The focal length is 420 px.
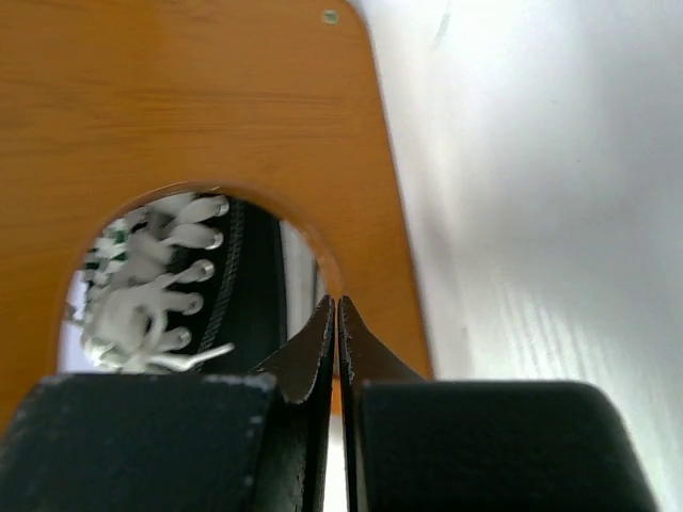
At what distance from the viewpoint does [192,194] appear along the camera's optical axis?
0.188m

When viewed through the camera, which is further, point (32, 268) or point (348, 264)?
point (348, 264)

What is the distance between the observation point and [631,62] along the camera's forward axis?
0.366 feet

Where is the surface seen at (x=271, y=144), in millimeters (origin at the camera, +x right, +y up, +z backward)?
(-25, 39, -145)

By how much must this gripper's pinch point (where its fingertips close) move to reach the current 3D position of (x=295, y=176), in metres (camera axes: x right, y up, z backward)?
(-0.014, 0.046, 0.000)

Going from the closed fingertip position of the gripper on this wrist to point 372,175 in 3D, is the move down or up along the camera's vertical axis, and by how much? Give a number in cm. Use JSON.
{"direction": "up", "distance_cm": 5.1}

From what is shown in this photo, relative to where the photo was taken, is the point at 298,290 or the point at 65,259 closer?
the point at 65,259

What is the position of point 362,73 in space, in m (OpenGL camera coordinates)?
(0.008, 0.076, -0.174)

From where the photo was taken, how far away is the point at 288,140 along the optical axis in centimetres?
14.9

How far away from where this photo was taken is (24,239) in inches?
3.90

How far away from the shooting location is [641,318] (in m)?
0.120

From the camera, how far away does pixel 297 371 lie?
0.083 metres

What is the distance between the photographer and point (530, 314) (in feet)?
0.480

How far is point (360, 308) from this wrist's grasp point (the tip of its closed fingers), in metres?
0.017

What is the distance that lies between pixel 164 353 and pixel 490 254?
0.477ft

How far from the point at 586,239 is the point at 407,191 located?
0.075 metres

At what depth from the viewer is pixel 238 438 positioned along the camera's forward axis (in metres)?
0.031

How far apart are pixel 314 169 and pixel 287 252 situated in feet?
0.145

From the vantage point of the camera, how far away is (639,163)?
0.374 ft

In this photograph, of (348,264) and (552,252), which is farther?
(348,264)

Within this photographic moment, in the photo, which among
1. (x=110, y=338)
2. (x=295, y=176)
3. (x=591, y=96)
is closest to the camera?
(x=591, y=96)

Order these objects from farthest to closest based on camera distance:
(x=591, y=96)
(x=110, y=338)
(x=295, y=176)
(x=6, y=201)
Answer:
(x=110, y=338) → (x=295, y=176) → (x=591, y=96) → (x=6, y=201)

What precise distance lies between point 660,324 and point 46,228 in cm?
16.5

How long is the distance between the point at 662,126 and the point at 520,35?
0.052 meters

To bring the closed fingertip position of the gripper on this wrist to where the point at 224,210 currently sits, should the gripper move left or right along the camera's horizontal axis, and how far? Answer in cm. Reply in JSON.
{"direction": "left", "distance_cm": 5.1}

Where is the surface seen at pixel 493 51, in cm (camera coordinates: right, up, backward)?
(5.1, 7.0, -14.1)

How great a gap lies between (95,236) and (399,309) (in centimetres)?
11.5
